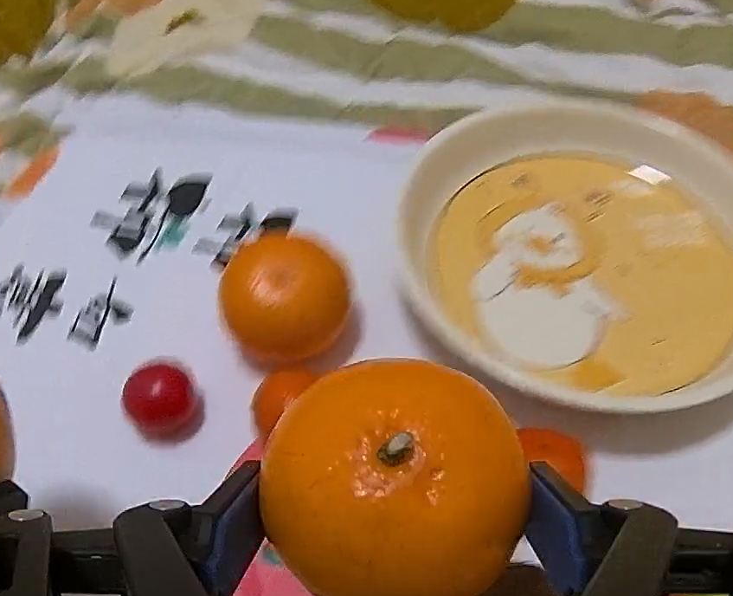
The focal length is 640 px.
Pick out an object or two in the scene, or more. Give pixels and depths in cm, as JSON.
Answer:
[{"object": "large orange", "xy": [392, 486], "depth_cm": 11.1}, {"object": "bowl", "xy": [594, 261], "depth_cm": 30.8}]

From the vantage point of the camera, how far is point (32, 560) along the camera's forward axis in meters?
0.072

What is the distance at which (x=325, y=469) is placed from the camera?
0.115 meters

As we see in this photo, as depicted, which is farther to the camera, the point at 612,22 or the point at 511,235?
the point at 612,22

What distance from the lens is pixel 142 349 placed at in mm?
303

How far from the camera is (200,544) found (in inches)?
3.89

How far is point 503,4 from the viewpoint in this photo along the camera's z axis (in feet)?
2.619

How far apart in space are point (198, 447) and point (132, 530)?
0.186m

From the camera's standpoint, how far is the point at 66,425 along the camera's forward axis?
0.914 feet

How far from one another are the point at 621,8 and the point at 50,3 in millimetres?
944

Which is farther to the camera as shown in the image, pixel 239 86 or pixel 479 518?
pixel 239 86

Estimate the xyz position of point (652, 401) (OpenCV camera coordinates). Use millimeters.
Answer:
(108, 38, 224)

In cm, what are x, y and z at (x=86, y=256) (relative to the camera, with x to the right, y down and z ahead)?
(-16.1, -2.5, 34.8)

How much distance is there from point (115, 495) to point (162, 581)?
20.5 centimetres

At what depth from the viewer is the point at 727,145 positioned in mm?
618

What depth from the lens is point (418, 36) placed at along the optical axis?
0.817 meters

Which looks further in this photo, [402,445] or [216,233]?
[216,233]

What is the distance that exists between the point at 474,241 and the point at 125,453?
0.196m
